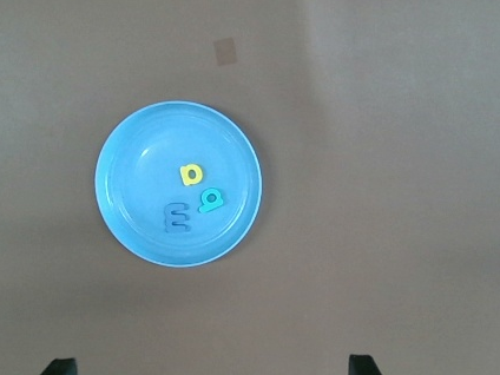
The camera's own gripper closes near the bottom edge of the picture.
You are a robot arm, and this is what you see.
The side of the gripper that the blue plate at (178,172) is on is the left.
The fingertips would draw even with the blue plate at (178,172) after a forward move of 40.0 cm.
